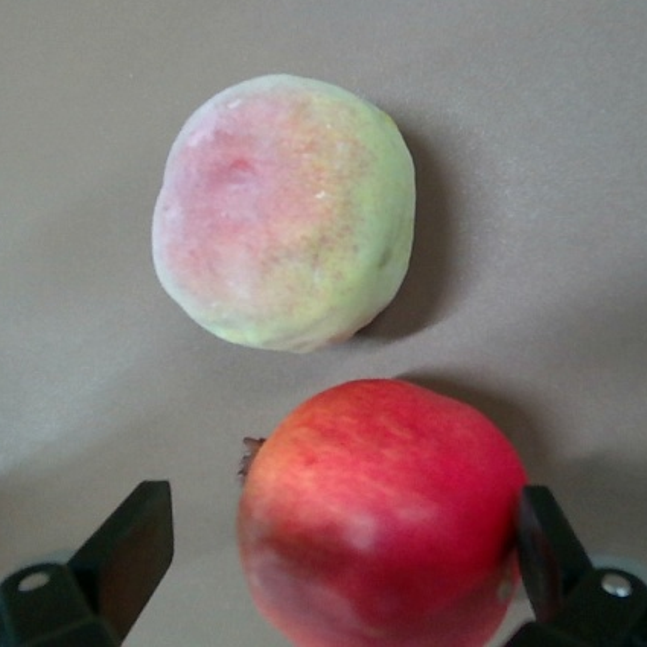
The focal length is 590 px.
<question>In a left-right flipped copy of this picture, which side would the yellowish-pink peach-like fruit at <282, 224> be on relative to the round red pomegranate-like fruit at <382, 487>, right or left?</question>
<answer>Right.</answer>
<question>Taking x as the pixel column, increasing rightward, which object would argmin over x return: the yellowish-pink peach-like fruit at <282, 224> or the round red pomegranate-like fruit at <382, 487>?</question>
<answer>The yellowish-pink peach-like fruit.</answer>
